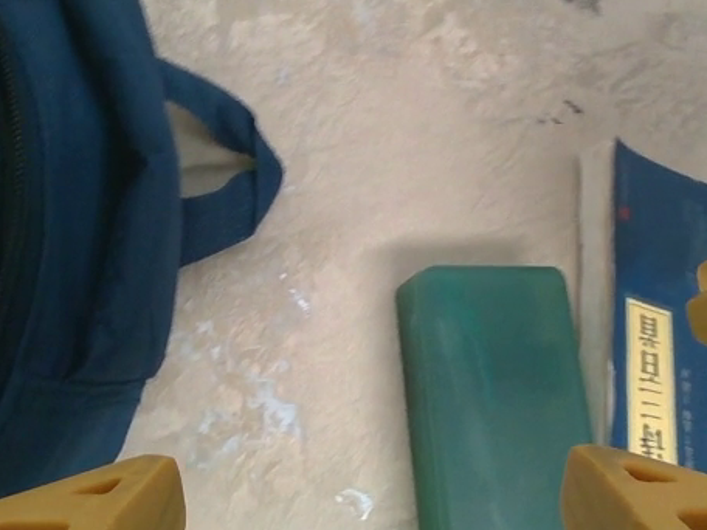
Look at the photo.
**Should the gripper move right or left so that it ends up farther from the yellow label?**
left

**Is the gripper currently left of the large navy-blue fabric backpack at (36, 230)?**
No

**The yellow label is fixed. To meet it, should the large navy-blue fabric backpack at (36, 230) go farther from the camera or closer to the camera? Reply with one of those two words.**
farther

